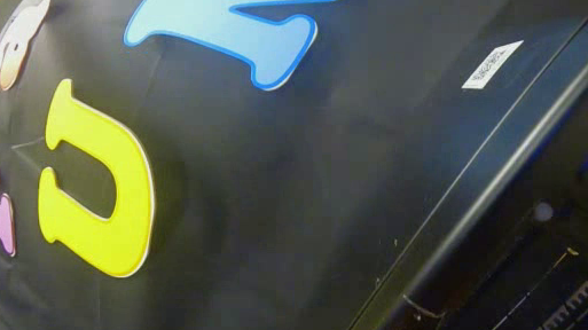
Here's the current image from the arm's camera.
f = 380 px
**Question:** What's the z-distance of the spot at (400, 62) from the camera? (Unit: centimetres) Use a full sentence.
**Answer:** From the lens, the spot at (400, 62) is about 39.7cm away.

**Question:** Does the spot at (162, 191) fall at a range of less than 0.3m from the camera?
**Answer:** No.

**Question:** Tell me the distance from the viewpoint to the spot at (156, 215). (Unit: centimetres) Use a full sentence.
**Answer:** Relative to the camera, the spot at (156, 215) sits at a depth of 54.1cm.

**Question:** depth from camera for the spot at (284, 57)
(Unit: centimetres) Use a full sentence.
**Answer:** The spot at (284, 57) lies at roughly 43.6cm from the camera.

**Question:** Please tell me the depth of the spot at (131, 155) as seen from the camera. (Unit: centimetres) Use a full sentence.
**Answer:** The z-distance from the camera to the spot at (131, 155) is 51.6cm.

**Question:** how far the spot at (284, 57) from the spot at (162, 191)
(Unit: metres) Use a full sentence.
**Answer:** As the crow flies, the spot at (284, 57) to the spot at (162, 191) is 0.268m.

